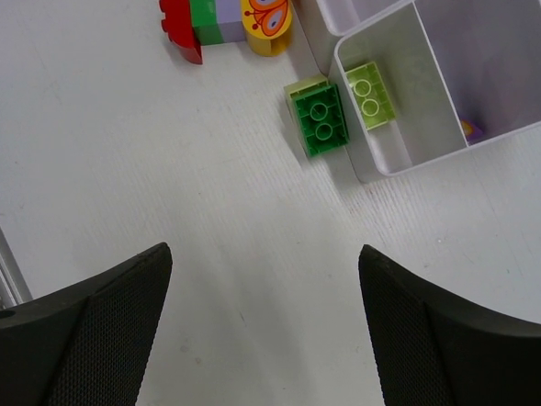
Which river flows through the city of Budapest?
The Danube flows through Budapest.

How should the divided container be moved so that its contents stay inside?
Grip it firmly by a wall and keep it level while lifting, so the loose pieces don't tip out.

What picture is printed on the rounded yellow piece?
An orange butterfly

Please report the distance between the lens and the orange brick at <267, 9>. Use meters. Answer in JSON.
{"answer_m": 0.274}

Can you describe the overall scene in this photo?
A pale, flat surface holds several colourful toy building blocks near the top of the view, next to a grey compartmented container with a few pieces inside. Two dark gripper fingers reach in from the bottom corners, and most of the surface between them is empty.

How far apart, point to point, are the spot at pixel <511, 4> and the orange brick at <267, 9> in meters? Answer in JSON.
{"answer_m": 0.160}

The spot at pixel <87, 1> — depth in meters? Answer in JSON.
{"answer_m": 0.314}

Which is nearest the camera out of the spot at pixel <511, 4> and the spot at pixel <321, 287>? Answer in JSON.
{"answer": "spot at pixel <511, 4>"}

